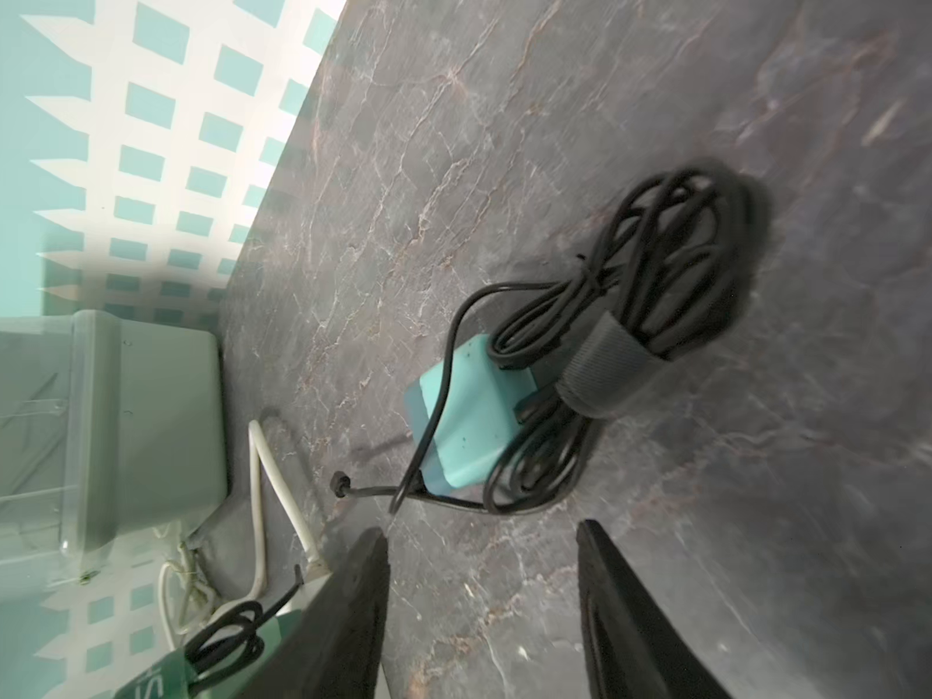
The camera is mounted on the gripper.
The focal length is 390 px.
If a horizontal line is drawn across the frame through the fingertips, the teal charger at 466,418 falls above it.
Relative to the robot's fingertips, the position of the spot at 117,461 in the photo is higher.
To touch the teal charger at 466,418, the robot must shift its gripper 0.2 inches to the left, 0.2 inches up and 1.8 inches forward.
